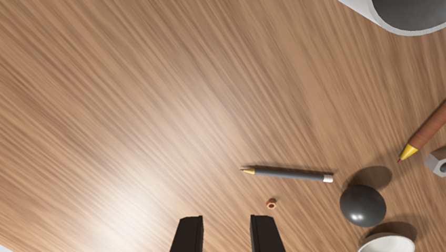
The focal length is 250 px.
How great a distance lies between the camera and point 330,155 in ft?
1.110

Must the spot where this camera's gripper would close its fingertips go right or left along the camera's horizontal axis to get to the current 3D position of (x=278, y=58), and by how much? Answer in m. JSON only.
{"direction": "right", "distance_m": 0.059}

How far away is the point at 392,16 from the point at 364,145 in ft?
0.618

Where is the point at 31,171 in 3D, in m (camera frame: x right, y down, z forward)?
(-0.272, 0.066, 0.358)

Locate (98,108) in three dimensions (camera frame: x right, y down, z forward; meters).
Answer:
(-0.152, -0.021, 0.305)

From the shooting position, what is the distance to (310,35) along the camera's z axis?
0.852 ft

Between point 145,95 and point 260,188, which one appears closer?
point 145,95

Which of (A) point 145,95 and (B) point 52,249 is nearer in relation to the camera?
(A) point 145,95

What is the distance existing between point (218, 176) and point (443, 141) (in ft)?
0.980

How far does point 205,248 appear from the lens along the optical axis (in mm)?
446

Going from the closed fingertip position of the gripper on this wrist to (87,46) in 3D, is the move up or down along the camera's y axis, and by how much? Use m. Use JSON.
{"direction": "up", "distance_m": 0.124}

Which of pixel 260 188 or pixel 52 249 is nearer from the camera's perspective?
pixel 260 188

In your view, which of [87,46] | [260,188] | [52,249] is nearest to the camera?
[87,46]

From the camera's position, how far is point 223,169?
0.352 metres

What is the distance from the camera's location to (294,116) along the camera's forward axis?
0.308 metres

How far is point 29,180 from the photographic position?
36.6 cm

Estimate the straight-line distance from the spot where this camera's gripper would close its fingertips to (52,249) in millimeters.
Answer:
501

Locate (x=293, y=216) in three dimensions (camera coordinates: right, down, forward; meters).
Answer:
(0.113, 0.146, 0.401)

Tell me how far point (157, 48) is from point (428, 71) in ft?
0.980

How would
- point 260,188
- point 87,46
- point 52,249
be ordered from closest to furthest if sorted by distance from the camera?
point 87,46, point 260,188, point 52,249

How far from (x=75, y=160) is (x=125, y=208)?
10.8 centimetres

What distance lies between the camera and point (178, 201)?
386 millimetres

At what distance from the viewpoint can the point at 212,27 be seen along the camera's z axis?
0.257m

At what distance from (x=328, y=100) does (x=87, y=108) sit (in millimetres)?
290

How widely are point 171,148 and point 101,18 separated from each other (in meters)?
0.170

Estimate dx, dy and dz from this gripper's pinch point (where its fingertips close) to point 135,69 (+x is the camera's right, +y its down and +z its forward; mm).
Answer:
(-100, -102, 178)

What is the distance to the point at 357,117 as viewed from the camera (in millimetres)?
308
